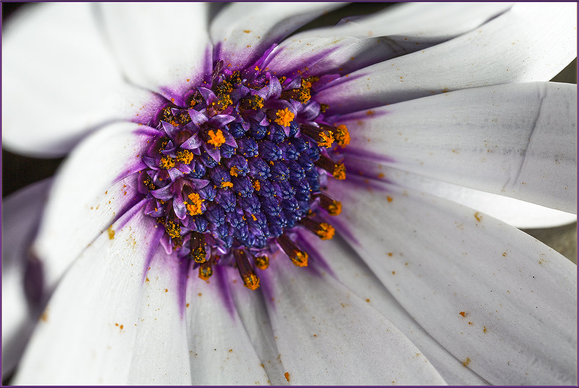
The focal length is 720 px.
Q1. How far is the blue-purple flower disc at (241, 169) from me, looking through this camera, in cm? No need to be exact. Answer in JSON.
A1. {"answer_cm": 4}

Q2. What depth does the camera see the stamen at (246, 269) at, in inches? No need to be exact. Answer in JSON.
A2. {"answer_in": 2}

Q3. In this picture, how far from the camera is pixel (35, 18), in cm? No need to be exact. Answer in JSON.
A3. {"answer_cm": 3}

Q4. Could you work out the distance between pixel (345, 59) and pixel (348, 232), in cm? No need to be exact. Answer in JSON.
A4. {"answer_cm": 1}

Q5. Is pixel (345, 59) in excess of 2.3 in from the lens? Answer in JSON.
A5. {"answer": false}

